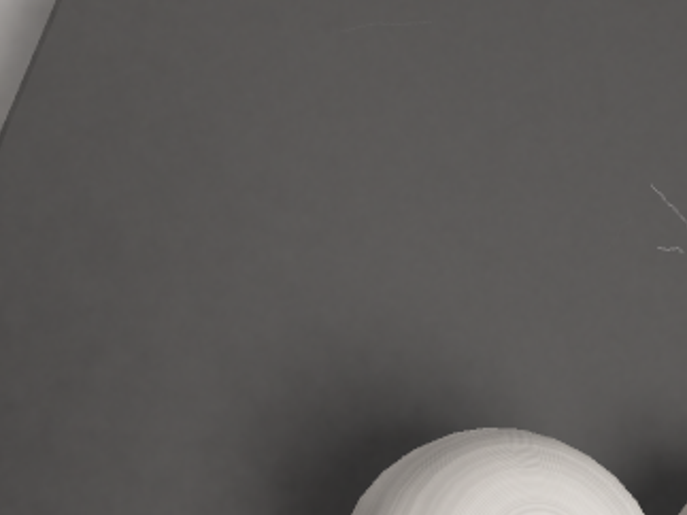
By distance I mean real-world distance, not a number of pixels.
distance from point (326, 452) to point (52, 20):
0.12 metres
more remote of point (107, 358) and point (651, 205):
point (651, 205)
point (62, 482) distance from viewpoint:
0.22 metres
distance camera to point (52, 20):
0.27 metres
